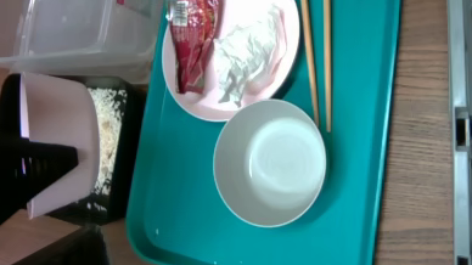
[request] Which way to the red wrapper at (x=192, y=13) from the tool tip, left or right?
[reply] From what I can see, left.
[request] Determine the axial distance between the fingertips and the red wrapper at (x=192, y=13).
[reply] 0.408 meters from the fingertips.
